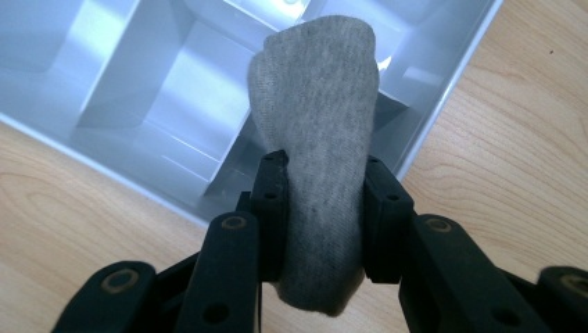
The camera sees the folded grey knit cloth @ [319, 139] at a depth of 8 cm.
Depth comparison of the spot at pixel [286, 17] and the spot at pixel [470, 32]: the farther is the spot at pixel [286, 17].
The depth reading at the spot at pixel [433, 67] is 13 cm.
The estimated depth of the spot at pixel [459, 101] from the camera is 19 cm.
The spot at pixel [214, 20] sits 16 cm from the camera.
